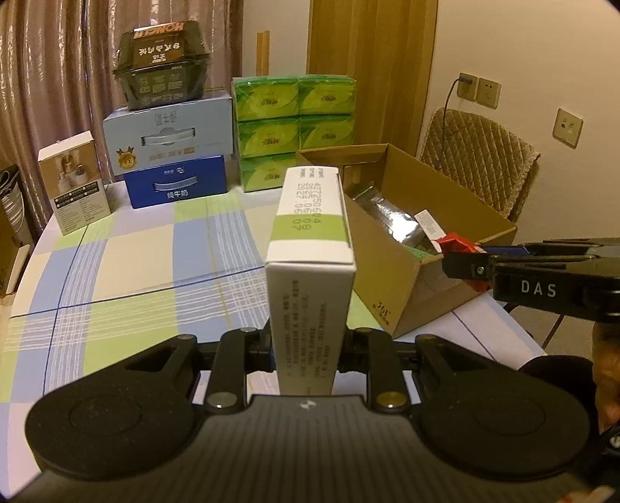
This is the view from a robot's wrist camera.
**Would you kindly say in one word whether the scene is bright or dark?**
Bright

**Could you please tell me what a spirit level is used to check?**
Whether a surface is level

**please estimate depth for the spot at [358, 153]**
approx. 0.562 m

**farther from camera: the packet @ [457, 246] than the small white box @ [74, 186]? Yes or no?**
no

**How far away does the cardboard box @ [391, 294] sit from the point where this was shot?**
approx. 0.331 m

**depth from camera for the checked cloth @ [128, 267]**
approx. 0.431 m

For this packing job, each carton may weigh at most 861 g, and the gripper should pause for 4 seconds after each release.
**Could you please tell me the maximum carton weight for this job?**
The maximum carton weight is 861 g.

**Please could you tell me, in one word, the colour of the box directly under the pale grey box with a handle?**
Blue

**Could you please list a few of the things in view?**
Boxes, green packs, tablecloth, curtain, wall sockets

